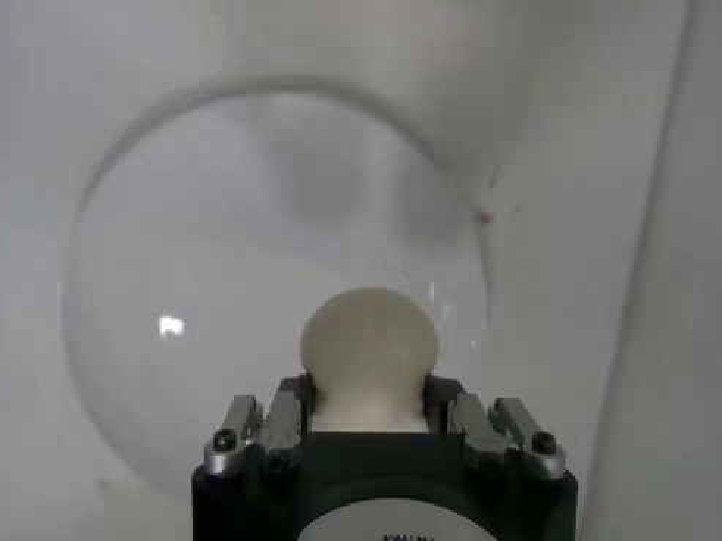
1. Which is closer to the camera if you compare the spot at (383,447) and the spot at (256,315)? Format: JSON
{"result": "spot at (383,447)"}
2. distance camera the spot at (150,94)
Use inches. Format: JSON
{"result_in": 12.8}
3. distance from camera to the spot at (396,77) in inches? Format: JSON
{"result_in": 13.6}
4. Which is nearer to the camera, would you say: the spot at (705,146) or the spot at (293,65)? Format: JSON
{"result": "spot at (293,65)"}
